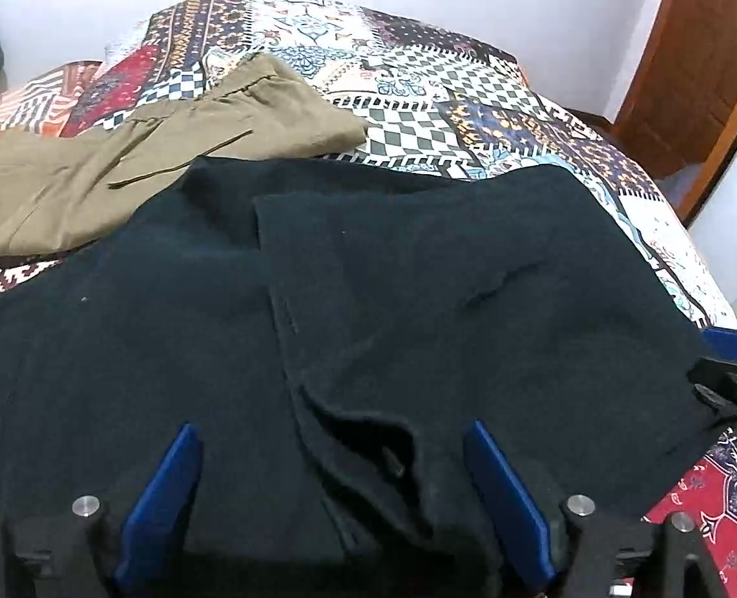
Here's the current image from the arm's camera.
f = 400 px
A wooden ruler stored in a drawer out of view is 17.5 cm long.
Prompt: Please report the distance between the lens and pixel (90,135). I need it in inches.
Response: I'd estimate 12.6 inches.

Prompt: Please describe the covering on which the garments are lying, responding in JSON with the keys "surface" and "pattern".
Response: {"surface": "fabric cover", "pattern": "multicoloured patchwork"}

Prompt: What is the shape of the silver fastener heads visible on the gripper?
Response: The silver fastener heads are round.

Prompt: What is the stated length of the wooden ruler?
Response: 17.5 cm

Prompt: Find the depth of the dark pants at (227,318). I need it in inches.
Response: I'd estimate 5.5 inches.

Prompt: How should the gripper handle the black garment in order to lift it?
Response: It should pinch a raised fold of the cloth securely and lift slowly so that the garment does not snag or slip.

